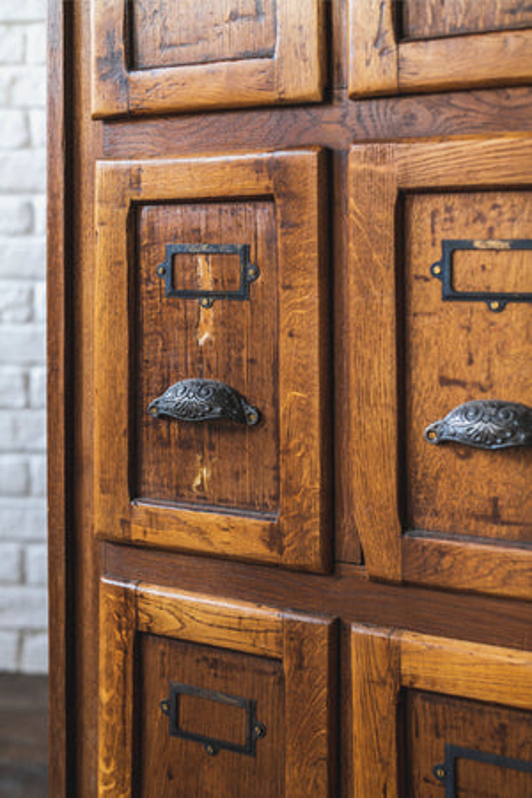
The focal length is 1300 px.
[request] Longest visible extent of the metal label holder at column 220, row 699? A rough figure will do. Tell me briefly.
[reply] About 3 inches, I think.
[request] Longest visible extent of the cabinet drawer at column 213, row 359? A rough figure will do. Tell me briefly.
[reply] About 11 inches, I think.
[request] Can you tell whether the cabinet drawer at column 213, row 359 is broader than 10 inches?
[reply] no
